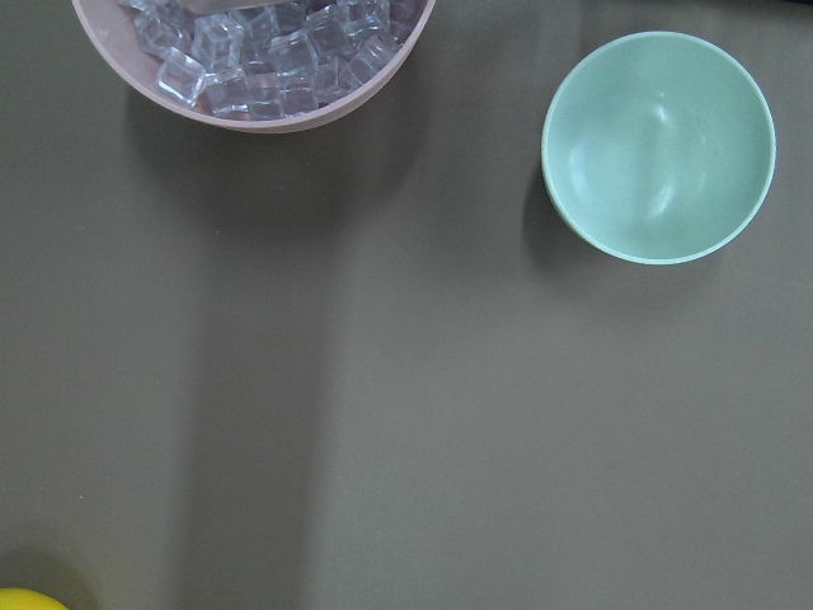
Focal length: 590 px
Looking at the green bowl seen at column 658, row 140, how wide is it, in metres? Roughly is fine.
About 0.13 metres across.
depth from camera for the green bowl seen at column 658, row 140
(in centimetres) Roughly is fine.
Roughly 39 centimetres from the viewpoint.
